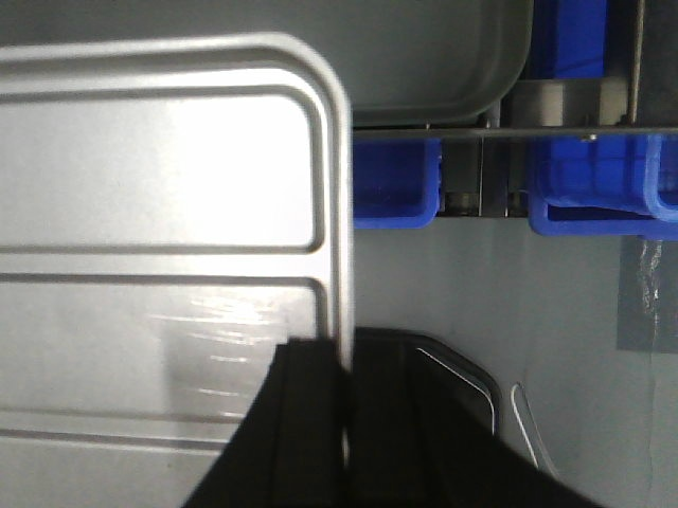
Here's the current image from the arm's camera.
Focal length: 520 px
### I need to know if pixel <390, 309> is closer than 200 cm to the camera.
yes

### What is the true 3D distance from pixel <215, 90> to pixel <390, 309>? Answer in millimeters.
Around 908 mm.

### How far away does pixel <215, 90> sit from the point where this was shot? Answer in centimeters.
Somewhere near 13.9 cm.

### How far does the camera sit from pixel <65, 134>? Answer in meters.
Roughly 0.148 m from the viewpoint.

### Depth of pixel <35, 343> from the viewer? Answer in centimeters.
I'd say 16.0 cm.

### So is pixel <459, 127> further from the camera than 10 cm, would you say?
yes

